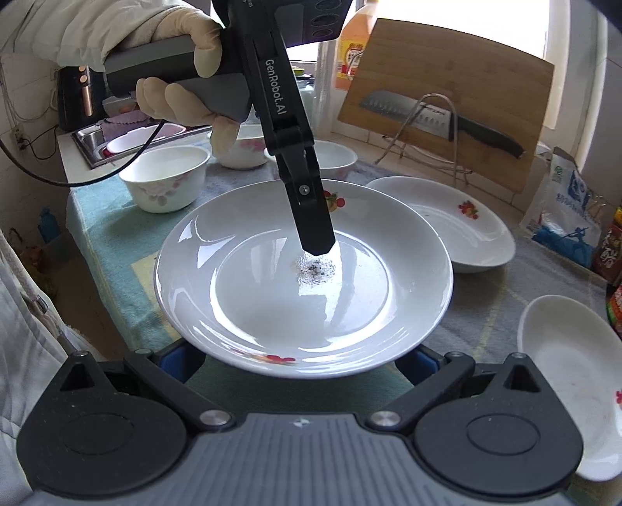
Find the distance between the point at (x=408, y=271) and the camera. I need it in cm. ~17.4 cm
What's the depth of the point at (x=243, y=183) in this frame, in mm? ~378 mm
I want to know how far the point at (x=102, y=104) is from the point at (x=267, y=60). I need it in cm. ~121.8 cm
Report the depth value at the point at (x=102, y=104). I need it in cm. ~84.7 cm
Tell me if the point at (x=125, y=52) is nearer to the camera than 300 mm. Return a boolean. true
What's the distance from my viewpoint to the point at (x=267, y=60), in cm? ~11.2 cm
